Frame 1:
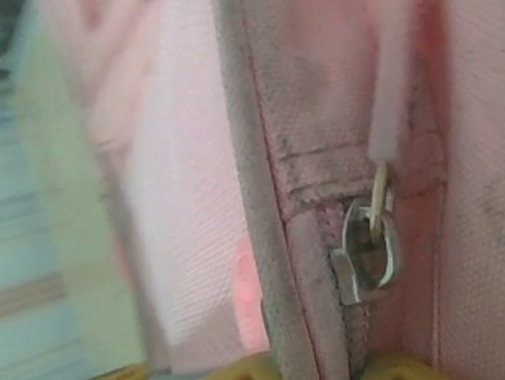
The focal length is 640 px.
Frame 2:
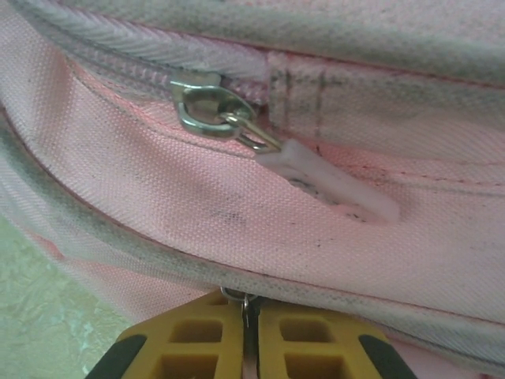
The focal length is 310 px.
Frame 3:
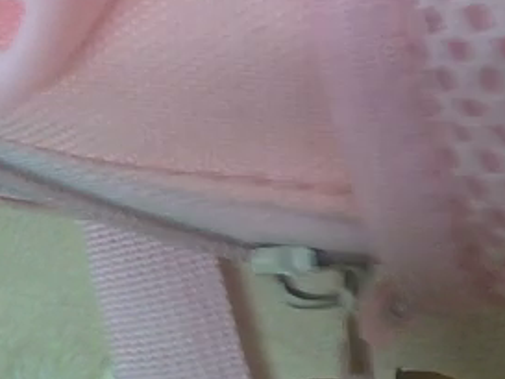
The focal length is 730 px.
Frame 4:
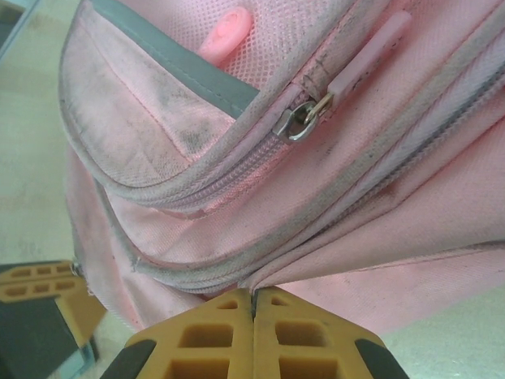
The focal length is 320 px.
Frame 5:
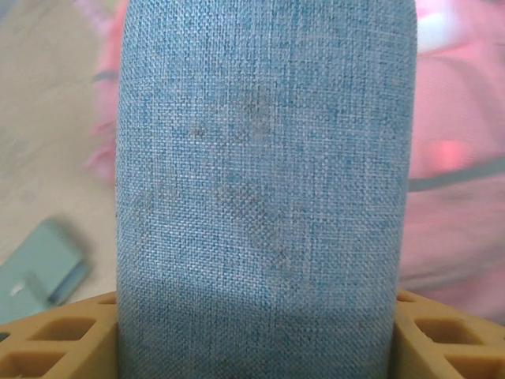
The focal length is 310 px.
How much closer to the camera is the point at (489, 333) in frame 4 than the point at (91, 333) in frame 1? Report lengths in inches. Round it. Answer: 23 inches
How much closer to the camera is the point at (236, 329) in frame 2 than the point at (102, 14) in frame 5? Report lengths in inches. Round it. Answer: 15 inches
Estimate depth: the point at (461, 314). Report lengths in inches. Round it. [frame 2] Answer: 3 inches
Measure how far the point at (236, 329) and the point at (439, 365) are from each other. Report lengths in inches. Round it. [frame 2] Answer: 2 inches
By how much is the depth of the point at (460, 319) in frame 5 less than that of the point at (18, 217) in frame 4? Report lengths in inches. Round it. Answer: 19 inches
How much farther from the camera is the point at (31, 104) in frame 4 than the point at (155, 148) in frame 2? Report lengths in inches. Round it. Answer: 17 inches
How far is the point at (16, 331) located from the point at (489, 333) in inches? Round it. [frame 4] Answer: 10 inches
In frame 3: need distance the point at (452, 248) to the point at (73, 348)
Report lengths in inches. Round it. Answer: 4 inches
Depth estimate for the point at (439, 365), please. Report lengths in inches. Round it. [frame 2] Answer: 3 inches
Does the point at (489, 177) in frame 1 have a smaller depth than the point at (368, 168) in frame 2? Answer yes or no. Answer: no
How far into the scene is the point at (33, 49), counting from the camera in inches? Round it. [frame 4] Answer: 19 inches
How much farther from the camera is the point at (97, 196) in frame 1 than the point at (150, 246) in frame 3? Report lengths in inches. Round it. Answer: 18 inches
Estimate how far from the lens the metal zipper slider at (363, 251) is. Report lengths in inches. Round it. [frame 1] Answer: 3 inches
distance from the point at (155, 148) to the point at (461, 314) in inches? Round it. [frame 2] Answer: 3 inches
